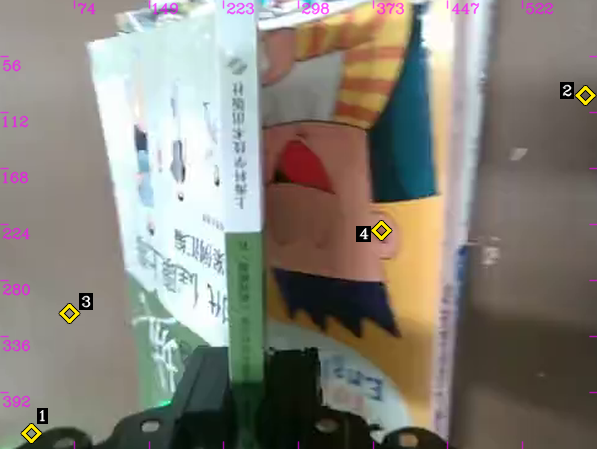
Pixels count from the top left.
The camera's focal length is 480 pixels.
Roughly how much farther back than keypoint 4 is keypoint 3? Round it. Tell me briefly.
Something like 27 centimetres.

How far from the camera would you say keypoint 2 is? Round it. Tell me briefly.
Estimated at 15 centimetres.

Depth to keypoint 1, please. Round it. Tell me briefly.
64 centimetres, roughly.

